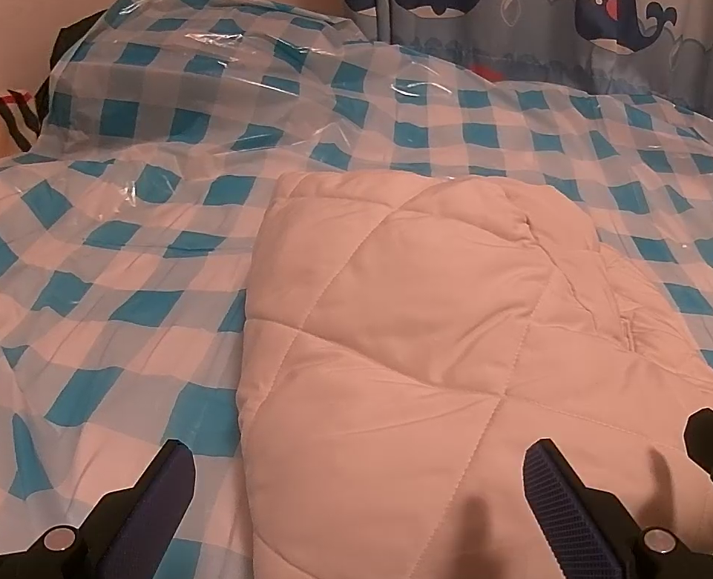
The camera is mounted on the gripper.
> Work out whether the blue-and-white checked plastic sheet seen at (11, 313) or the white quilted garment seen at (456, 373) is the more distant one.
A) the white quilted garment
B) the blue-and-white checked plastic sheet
B)
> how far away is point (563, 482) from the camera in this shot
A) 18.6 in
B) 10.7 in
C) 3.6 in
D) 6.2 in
C)
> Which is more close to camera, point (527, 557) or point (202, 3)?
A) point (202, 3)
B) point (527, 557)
B)
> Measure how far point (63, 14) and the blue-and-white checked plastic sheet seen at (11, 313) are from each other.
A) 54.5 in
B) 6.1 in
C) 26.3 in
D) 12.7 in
C)
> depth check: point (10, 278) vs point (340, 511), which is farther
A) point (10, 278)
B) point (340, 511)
A)
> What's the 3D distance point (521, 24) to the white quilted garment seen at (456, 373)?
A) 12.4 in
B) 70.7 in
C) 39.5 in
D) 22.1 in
C)
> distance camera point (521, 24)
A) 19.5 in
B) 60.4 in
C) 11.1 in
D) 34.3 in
D)
